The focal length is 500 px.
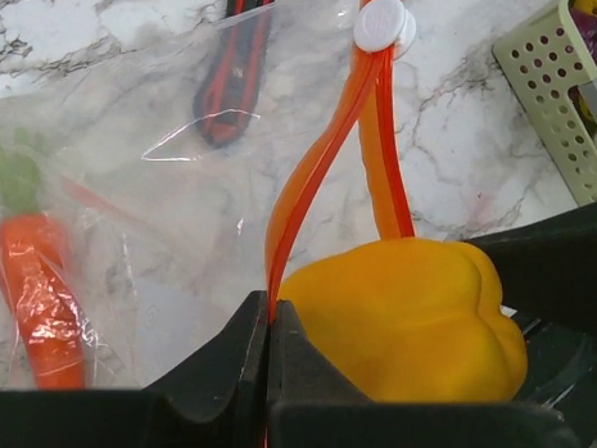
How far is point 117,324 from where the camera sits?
1.058ft

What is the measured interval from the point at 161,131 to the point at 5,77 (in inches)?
3.86

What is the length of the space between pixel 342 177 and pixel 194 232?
4.75 inches

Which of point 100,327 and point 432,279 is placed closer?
point 432,279

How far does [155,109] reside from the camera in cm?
34.2

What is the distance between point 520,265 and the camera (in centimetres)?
15.4

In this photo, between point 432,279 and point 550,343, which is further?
point 550,343

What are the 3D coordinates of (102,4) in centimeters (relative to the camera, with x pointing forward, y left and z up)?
(33.4, 13.0, 14.5)

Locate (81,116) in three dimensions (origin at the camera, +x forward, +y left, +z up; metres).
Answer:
(0.324, 0.140, 0.069)

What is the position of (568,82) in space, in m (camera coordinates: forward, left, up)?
(0.401, -0.211, 0.110)

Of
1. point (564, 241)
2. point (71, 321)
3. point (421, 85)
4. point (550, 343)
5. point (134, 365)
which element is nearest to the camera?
point (564, 241)

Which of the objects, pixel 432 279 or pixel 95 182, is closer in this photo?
pixel 432 279

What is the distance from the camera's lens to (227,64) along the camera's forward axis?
362 millimetres

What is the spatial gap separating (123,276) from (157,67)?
0.143 metres

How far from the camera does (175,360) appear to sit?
0.334 meters

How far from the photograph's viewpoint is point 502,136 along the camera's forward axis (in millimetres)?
447

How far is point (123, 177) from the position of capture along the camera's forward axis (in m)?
0.331

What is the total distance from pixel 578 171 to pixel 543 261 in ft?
1.159

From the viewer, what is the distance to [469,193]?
1.411ft

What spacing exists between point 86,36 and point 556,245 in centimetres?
31.0

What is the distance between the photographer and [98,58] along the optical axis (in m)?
0.331

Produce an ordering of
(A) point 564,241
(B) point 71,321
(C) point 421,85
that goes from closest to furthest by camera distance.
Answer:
1. (A) point 564,241
2. (B) point 71,321
3. (C) point 421,85

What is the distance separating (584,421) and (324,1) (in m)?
0.434
